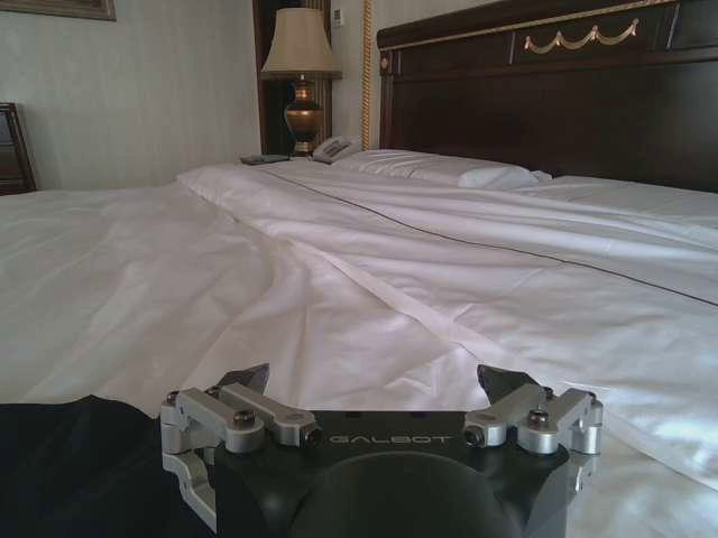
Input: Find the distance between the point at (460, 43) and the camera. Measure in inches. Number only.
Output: 62.3
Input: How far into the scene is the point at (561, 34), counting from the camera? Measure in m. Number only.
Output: 1.267
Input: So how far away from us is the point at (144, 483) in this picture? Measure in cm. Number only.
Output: 28.1
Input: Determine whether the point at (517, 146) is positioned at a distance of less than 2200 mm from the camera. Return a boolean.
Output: true
